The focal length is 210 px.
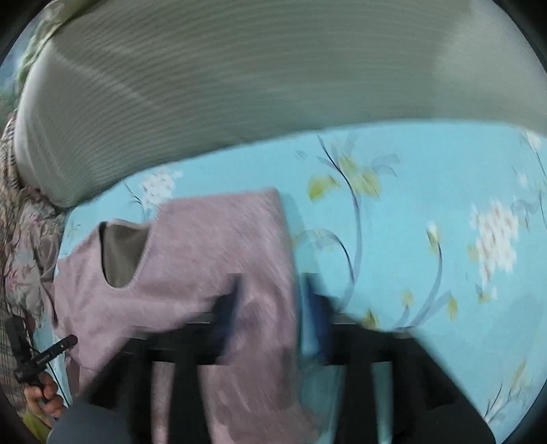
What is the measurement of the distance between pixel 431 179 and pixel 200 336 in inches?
8.06

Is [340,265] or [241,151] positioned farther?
[241,151]

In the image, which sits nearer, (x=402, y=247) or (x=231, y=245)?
(x=402, y=247)

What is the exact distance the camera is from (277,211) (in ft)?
0.550

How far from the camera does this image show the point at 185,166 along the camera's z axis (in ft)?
0.823

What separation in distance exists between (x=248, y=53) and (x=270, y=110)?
0.071 metres

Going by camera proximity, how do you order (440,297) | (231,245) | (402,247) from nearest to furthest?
1. (440,297)
2. (402,247)
3. (231,245)

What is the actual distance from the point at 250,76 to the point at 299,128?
0.265 ft

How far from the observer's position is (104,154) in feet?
0.808

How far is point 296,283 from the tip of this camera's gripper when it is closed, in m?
0.020

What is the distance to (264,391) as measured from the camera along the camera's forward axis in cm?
11.2

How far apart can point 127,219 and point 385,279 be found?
12.36 inches

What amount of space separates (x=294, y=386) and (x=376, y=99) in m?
0.270

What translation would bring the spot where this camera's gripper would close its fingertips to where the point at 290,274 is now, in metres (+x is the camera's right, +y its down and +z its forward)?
(0.011, -0.003, 0.012)

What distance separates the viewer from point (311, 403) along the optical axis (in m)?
0.106

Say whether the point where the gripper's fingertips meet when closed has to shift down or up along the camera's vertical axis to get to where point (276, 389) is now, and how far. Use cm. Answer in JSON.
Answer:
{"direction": "down", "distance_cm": 7.4}

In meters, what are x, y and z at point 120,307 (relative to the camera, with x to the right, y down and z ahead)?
(-0.169, 0.090, 0.175)

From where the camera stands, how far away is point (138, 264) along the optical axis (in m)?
0.202

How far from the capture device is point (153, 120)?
20.9 centimetres

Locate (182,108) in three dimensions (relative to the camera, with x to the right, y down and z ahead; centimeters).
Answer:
(-10.4, -13.5, 20.0)

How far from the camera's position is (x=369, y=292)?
0.130m

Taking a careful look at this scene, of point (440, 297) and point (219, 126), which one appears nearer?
point (440, 297)

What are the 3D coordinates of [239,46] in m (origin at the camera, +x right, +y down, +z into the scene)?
(-0.031, -0.168, 0.142)

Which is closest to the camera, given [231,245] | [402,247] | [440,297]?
[440,297]

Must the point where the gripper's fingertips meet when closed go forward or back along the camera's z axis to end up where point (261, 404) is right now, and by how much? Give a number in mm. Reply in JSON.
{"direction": "back", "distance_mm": 22}

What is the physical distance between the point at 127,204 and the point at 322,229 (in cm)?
27.9

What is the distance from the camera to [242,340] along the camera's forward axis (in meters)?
0.136
